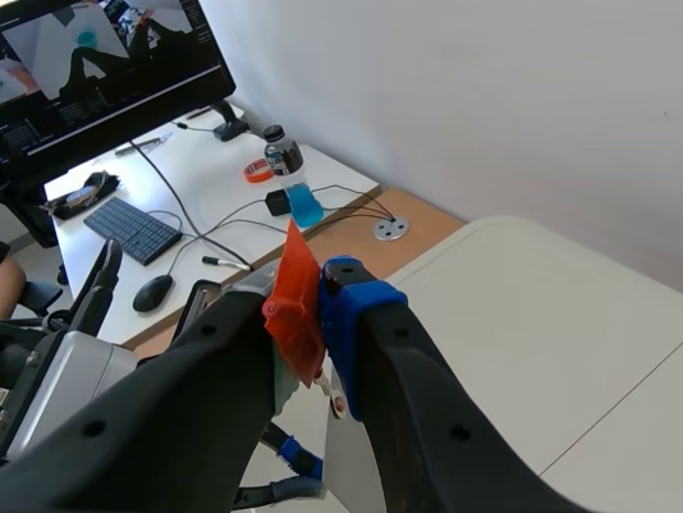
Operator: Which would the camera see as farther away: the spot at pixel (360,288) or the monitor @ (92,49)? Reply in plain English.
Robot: The monitor @ (92,49), by depth.
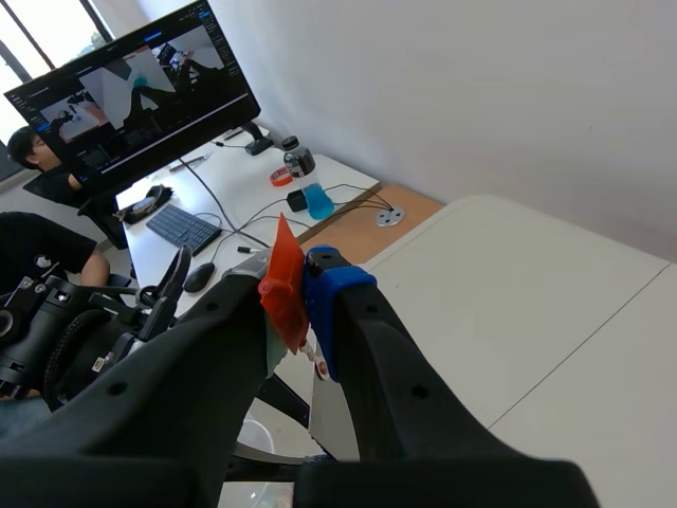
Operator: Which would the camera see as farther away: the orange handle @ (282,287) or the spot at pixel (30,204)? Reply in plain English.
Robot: The spot at pixel (30,204), by depth.
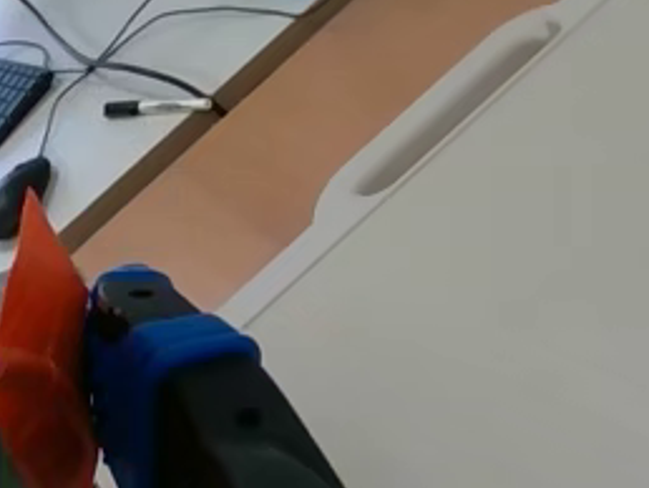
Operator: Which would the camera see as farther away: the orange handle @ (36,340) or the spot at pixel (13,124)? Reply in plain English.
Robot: The spot at pixel (13,124), by depth.
